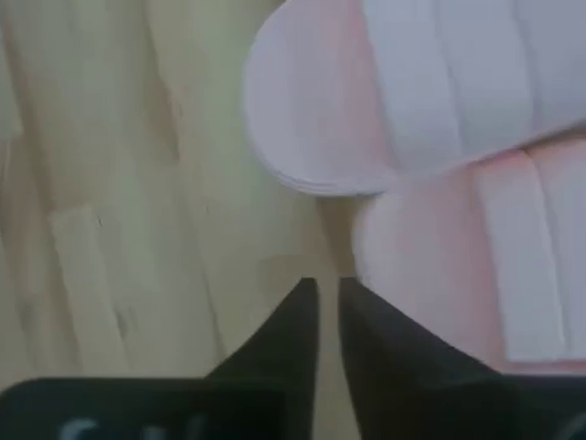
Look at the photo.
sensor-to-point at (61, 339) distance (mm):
371
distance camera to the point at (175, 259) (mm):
365
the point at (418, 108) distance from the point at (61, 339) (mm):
377
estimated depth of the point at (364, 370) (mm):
81
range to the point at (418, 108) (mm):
160
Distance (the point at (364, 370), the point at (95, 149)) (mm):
362
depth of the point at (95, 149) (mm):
368
